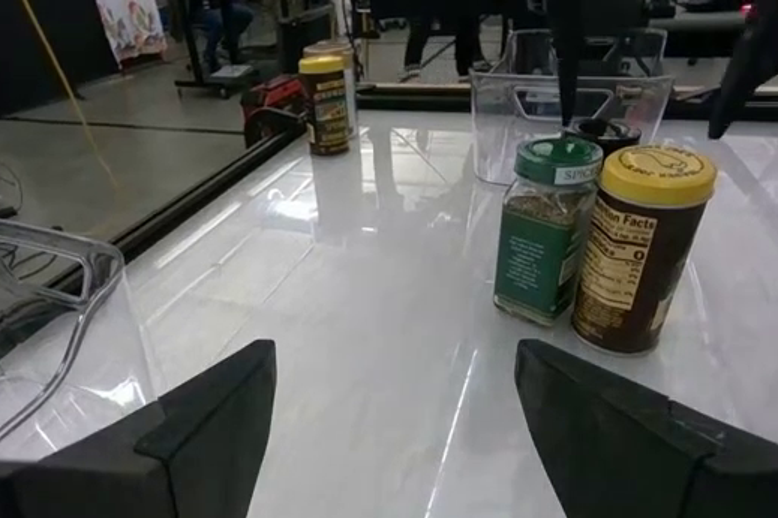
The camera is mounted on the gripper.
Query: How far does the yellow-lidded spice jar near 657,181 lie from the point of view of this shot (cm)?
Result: about 22 centimeters
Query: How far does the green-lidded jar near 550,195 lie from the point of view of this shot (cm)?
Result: about 26 centimeters
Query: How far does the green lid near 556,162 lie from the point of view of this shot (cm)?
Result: about 25 centimeters
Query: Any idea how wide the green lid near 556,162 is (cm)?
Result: about 4 centimeters
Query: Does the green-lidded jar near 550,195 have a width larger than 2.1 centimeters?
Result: yep
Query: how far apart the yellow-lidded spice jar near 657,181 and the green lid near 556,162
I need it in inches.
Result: about 2 inches
